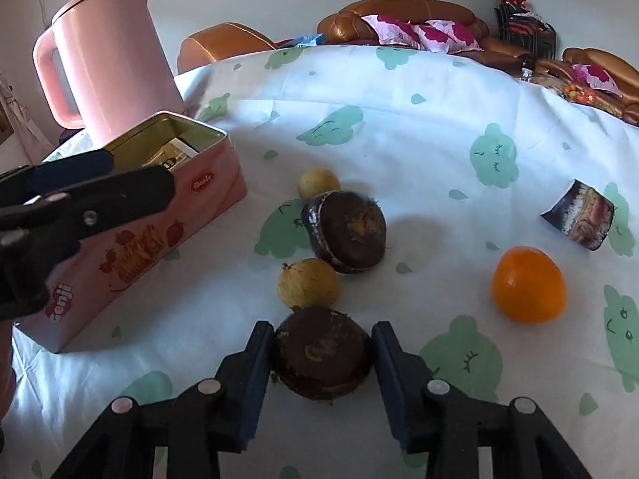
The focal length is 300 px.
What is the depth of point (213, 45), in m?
1.014
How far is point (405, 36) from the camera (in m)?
1.744
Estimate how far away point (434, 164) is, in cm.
21.0
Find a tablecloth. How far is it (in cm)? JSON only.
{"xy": [415, 151], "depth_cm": 22.2}
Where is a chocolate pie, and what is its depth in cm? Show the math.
Pixel: (323, 358)
Opposite edges: (282, 321), (358, 386)
Size in pixels = sqrt((358 - 282)^2 + (386 - 321)^2) = 100 px
Physical size: about 3.7 cm
Depth = focal length * physical size / size in pixels = 300 * 3.7 / 100 = 11.1 cm
